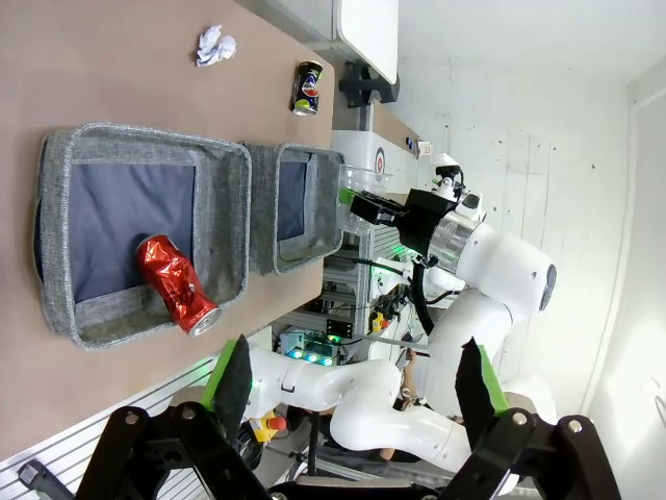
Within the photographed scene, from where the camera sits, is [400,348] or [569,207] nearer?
[400,348]

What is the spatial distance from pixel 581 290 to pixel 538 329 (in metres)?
0.59

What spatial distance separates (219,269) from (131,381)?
8.42 inches

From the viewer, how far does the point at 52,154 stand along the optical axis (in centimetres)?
27.5

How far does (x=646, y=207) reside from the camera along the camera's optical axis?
245.1 centimetres

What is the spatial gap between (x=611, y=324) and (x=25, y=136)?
411.9cm

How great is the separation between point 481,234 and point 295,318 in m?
1.72

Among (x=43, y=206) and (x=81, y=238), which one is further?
(x=81, y=238)

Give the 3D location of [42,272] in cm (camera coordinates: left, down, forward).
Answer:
(29.8, 1.8, 29.8)

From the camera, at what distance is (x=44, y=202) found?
0.29 meters

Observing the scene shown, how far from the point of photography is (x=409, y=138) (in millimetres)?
2428

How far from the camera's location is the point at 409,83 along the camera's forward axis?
3.56 metres

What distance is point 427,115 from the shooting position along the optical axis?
354.8cm

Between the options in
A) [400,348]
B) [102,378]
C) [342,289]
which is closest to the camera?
[102,378]

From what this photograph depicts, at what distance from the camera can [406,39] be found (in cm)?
311.2

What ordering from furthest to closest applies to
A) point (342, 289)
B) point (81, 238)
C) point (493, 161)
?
point (493, 161)
point (342, 289)
point (81, 238)

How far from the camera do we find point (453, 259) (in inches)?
19.47

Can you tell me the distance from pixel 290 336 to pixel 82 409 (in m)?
2.32

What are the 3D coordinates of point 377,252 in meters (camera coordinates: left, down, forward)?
(-0.217, -0.010, 2.057)

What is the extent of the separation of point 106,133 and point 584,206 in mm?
3736

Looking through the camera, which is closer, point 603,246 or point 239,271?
point 239,271

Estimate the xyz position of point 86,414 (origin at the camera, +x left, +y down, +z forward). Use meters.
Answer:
(0.317, 0.202, 0.372)

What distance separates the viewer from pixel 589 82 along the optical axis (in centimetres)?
278.2
